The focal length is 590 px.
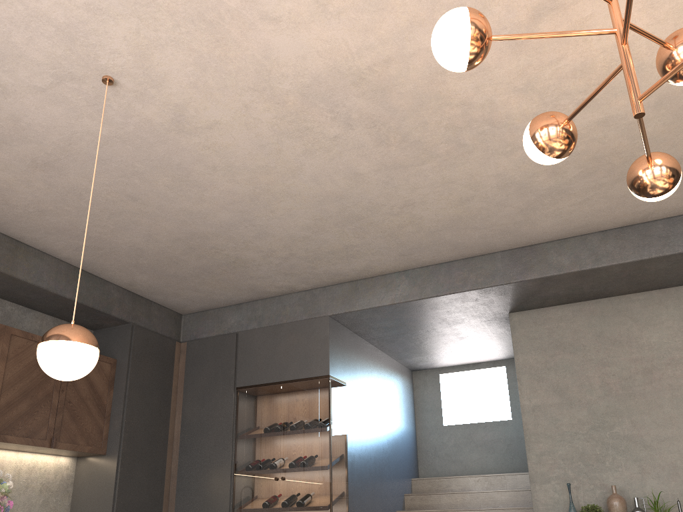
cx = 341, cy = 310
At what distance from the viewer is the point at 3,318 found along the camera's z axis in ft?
16.0

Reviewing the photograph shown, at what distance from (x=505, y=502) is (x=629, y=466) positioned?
1.63 meters

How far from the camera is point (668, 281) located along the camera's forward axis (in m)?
4.82

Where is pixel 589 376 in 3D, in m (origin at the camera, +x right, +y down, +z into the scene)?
(2.12, 0.57, 5.02)

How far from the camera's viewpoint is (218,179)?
3.82 m

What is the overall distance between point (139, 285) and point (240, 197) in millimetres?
1918

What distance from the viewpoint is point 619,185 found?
400cm

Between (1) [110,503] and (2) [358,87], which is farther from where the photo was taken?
(1) [110,503]

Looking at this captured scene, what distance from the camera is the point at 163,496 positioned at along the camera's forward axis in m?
5.50

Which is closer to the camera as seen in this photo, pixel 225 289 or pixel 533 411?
pixel 533 411

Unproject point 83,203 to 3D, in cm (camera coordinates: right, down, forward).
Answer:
(-178, -74, 407)

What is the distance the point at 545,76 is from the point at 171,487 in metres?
4.69

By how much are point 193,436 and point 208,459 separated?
0.31 metres

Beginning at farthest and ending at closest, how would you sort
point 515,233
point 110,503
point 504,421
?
point 504,421 > point 110,503 > point 515,233

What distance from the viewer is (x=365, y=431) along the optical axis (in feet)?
19.0

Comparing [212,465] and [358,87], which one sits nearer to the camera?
[358,87]

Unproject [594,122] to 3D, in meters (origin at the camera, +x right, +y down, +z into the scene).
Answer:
(1.44, -1.07, 3.35)

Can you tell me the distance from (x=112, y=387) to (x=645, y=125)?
15.3 ft

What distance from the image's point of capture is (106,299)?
5288 millimetres

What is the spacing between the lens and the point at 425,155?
3618 millimetres

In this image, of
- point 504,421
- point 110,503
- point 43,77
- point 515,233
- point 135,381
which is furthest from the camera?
point 504,421

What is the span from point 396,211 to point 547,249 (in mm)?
1379

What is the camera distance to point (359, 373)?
5901 millimetres
